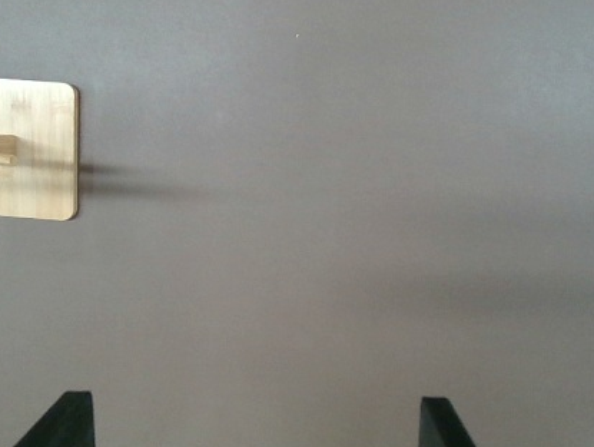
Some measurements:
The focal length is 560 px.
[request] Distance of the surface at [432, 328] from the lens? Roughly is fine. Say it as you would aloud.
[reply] twenty-seven inches
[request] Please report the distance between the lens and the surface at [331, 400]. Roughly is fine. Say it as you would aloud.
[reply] twenty-eight inches
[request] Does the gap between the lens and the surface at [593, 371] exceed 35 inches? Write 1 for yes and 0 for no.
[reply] 0
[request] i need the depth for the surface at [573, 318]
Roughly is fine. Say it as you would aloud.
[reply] twenty-seven inches
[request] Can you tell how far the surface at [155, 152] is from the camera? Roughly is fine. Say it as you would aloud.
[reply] twenty-six inches
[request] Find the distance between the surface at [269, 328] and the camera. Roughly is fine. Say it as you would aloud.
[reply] twenty-seven inches
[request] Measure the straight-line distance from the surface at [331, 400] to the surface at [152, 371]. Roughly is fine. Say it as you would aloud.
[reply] nine inches
